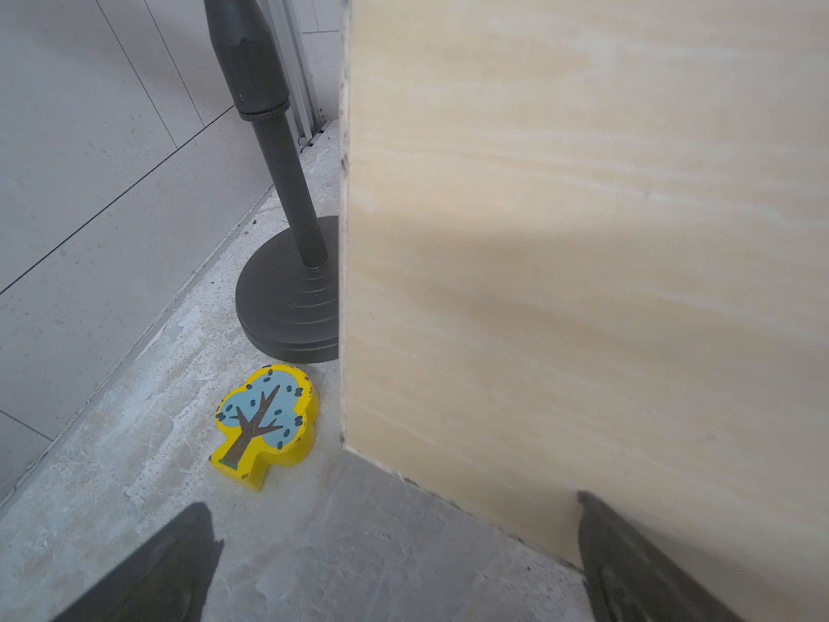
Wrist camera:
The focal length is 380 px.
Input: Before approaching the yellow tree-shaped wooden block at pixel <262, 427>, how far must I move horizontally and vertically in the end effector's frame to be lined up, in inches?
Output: 2.8 to the left, 2.3 down
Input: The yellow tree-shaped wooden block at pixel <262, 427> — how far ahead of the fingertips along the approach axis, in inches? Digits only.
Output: 3.4
